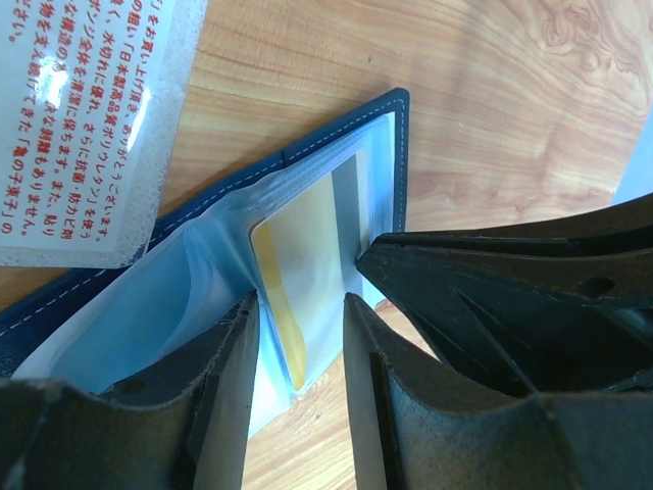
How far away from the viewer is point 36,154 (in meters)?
0.066

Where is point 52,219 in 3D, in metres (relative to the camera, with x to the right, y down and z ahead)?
(-0.045, -0.004, 0.070)

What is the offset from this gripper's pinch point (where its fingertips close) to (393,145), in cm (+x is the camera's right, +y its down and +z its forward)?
(3.4, -5.6, 1.9)

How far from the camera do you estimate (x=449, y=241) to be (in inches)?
6.46

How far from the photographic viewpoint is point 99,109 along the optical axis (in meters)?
0.070

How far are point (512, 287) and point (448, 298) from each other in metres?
0.025

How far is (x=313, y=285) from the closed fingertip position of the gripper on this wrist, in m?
0.012

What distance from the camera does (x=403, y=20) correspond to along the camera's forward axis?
16.3 centimetres

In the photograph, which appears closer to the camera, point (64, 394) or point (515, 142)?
point (64, 394)

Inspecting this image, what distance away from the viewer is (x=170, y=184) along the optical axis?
0.116m

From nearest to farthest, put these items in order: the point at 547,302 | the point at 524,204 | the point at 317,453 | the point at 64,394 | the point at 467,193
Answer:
the point at 64,394
the point at 547,302
the point at 317,453
the point at 467,193
the point at 524,204

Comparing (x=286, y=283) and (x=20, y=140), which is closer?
(x=20, y=140)

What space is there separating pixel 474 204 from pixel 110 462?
0.852ft

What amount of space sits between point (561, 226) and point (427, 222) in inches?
3.35

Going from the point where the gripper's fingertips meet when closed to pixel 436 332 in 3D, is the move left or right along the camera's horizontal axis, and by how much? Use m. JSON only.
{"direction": "right", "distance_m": 0.050}

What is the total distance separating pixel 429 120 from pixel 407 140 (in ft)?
0.099

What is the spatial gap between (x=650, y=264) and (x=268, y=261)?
105 mm

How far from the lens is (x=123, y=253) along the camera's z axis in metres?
0.082

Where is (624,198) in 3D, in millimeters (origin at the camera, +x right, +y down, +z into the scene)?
(402, -63, 612)

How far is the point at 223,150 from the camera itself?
125 mm

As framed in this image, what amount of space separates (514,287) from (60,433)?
5.15 inches

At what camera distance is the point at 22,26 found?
0.059 metres

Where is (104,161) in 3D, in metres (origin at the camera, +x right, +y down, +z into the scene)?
(-0.038, -0.014, 0.073)

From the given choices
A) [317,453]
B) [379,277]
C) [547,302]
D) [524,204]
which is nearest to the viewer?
[547,302]

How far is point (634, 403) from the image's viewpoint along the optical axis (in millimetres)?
34

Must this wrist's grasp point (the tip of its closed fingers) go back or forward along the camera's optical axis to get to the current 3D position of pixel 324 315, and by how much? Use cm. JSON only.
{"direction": "forward", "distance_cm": 2.3}
